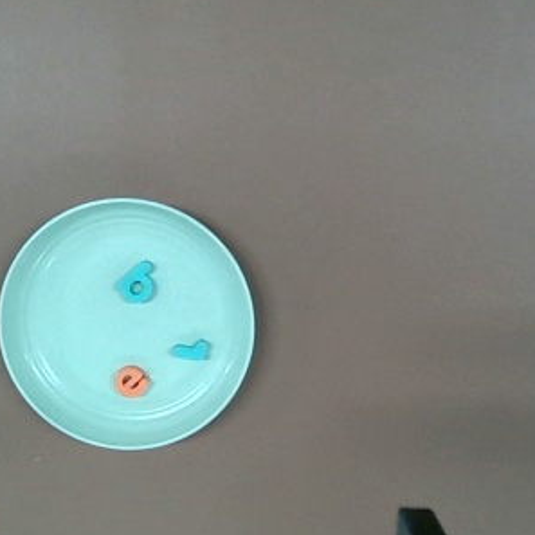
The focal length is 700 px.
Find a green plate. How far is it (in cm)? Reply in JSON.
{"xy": [81, 319], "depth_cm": 55.6}
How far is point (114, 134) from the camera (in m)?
0.54
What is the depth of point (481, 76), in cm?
52.6
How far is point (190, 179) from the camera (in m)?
0.54
